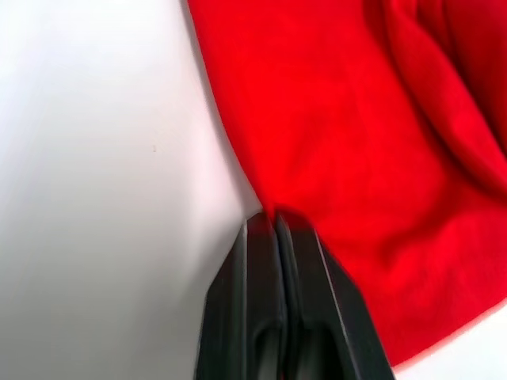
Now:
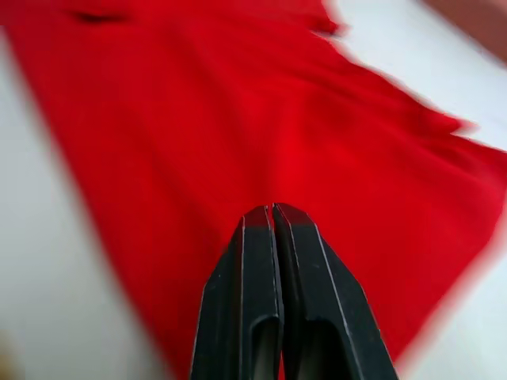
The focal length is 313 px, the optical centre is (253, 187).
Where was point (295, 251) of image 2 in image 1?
on the gripper
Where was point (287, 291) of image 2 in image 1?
on the gripper
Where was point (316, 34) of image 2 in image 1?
out of view
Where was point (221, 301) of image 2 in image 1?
on the gripper
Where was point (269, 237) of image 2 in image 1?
on the gripper
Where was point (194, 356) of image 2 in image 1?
on the gripper
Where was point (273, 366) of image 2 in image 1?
on the gripper
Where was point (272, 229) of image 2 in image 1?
on the gripper
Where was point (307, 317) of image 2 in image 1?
on the gripper
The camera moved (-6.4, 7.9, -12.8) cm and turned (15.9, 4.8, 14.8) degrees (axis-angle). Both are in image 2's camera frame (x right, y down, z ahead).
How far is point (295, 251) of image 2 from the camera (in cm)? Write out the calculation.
In image 1: it moves with the camera, so can't triangulate
Depth ≈ 6.7 cm
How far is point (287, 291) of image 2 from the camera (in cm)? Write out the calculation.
In image 1: it moves with the camera, so can't triangulate
Depth ≈ 6.3 cm
